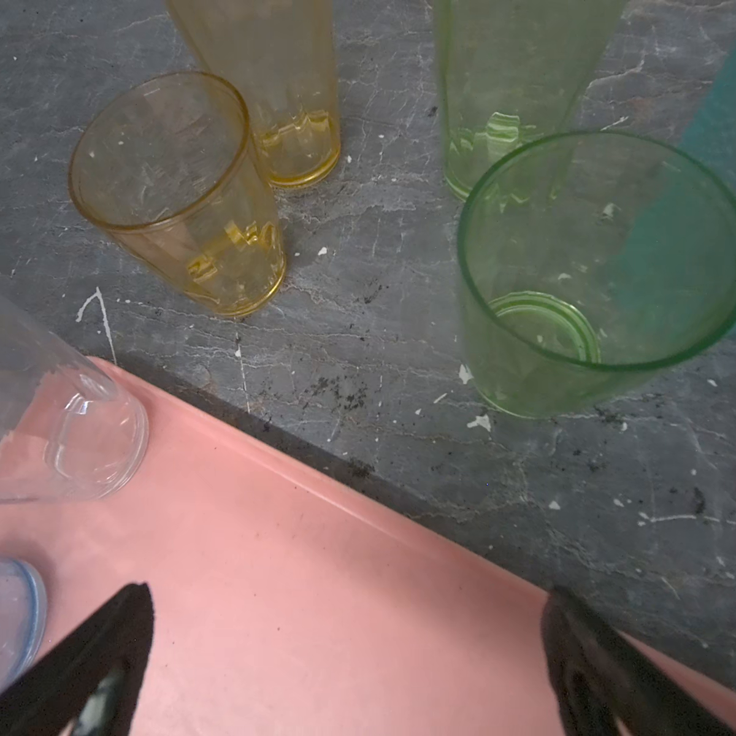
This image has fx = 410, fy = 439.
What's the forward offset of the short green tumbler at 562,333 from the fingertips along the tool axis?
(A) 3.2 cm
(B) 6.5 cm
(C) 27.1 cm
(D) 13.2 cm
(D) 13.2 cm
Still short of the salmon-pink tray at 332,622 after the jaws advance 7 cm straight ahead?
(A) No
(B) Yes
(A) No
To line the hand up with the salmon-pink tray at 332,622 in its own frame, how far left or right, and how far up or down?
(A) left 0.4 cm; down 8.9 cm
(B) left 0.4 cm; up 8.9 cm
(A) left 0.4 cm; down 8.9 cm
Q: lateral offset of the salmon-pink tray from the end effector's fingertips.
Left 0.4 cm.
